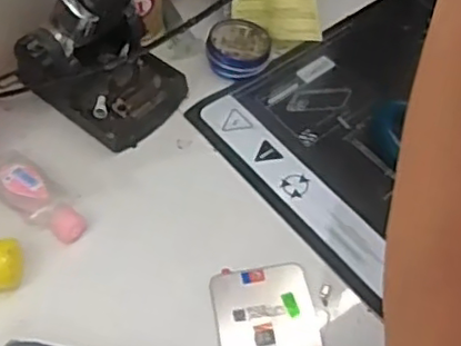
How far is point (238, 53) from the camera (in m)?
0.659
